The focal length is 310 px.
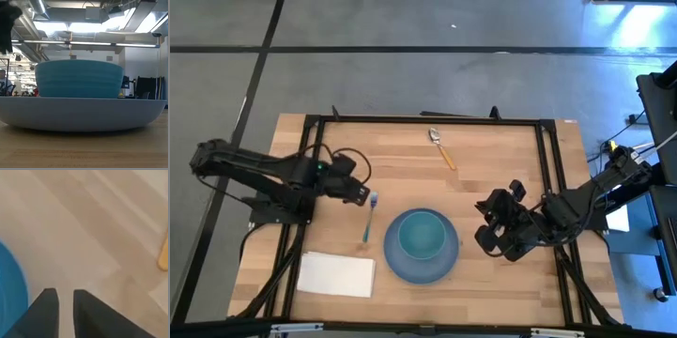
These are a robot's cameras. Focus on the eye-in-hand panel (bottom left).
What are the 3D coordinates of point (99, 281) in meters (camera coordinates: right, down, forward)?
(0.018, 0.035, 0.406)

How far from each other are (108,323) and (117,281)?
0.336 metres

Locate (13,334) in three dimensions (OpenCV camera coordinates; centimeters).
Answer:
(-1.6, 1.8, 6.9)

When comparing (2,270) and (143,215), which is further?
(143,215)

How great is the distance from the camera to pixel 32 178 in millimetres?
484

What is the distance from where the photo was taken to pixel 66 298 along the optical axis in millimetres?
94

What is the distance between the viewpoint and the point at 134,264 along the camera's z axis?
0.427 m

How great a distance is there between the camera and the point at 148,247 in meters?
0.445

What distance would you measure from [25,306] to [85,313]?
273 mm

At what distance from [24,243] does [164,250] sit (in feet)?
0.634

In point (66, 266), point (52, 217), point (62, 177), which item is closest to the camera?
point (66, 266)

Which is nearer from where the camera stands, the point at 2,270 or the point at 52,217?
the point at 2,270

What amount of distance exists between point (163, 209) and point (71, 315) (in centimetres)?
41.7

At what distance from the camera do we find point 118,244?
0.440m

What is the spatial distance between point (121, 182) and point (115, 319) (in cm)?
44.7

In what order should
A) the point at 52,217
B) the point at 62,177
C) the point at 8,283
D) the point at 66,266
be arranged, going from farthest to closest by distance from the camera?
1. the point at 62,177
2. the point at 52,217
3. the point at 66,266
4. the point at 8,283

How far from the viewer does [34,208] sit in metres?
0.453

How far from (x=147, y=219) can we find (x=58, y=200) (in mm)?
136

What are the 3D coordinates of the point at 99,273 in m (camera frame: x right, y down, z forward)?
(0.019, 0.026, 0.412)

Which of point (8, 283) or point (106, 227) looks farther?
point (106, 227)

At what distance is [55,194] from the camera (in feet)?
1.554

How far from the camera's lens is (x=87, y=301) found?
0.093 metres

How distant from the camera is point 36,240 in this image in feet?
1.395
